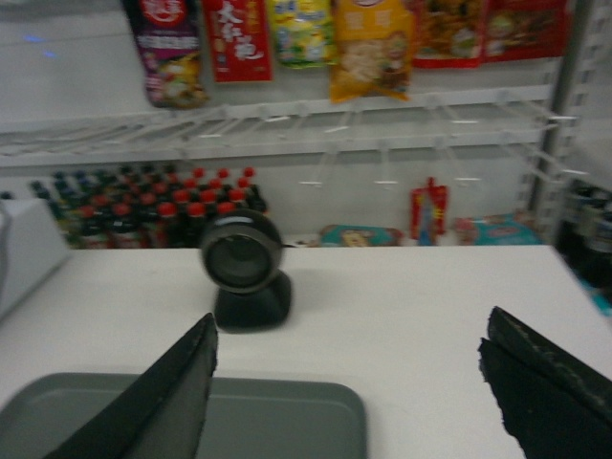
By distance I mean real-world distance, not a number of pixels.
How long would a straight line from point (223,295) to point (511,50) be?
0.798 meters.

What's the camera's distance to point (161,186)?
0.998 meters.

So how far away from us is point (514,404) in this picture?
0.086 meters.

Where along the depth axis is point (223,295), counting from the camera?
0.448 meters.

Can you tell how far point (511,50) is from the camera?
0.814 meters.

Need to know how much deeper point (586,90) is than point (560,421).
0.794 meters.

